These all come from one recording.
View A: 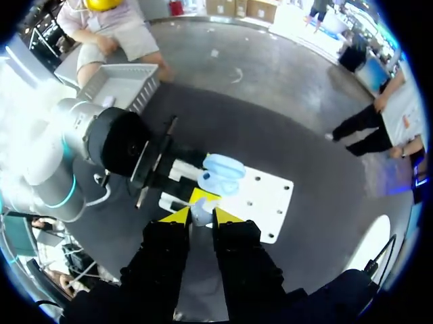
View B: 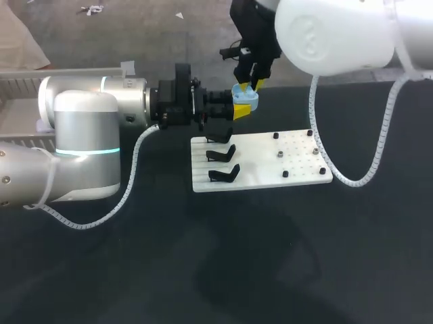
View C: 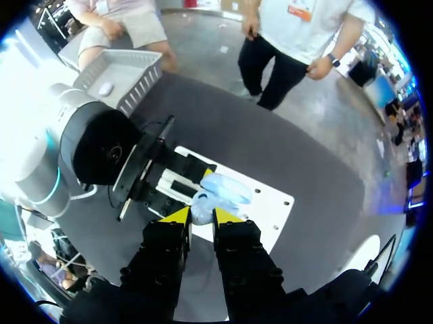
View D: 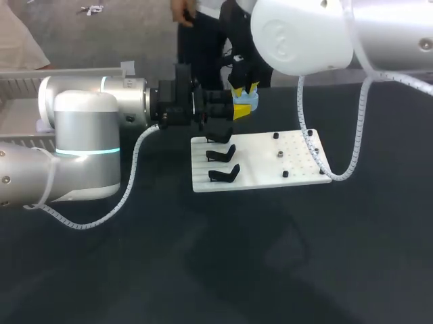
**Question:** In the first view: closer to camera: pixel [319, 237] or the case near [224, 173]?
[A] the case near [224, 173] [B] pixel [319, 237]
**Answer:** A

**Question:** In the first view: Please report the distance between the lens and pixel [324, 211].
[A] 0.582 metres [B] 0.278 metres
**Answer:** B

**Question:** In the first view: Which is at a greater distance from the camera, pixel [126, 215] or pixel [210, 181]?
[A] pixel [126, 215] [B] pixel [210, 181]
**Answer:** A

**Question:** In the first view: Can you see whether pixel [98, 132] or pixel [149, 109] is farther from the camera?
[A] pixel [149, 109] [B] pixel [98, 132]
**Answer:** A

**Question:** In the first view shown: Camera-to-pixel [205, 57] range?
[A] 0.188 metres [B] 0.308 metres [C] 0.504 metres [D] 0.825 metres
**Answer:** D

